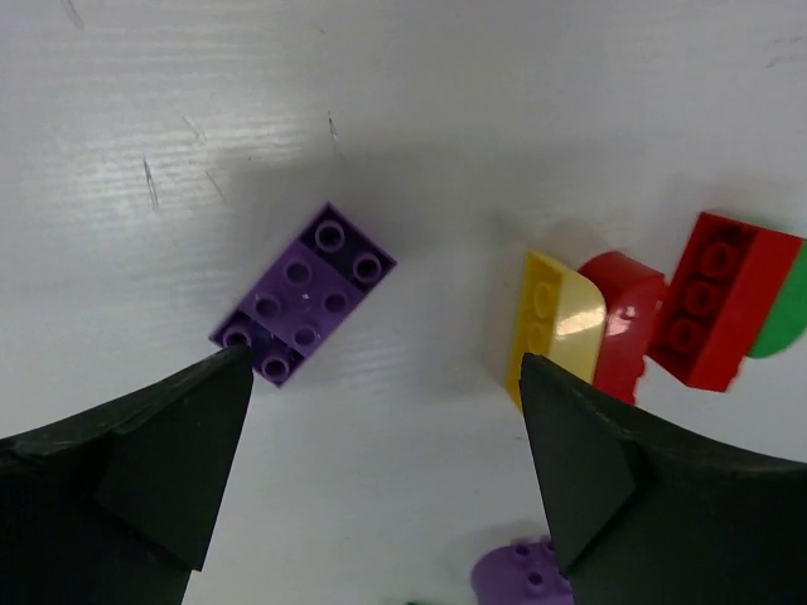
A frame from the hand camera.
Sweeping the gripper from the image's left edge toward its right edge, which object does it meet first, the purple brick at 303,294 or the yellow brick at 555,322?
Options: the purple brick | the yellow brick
the purple brick
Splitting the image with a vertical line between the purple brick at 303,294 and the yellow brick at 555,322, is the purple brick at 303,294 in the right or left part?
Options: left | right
left
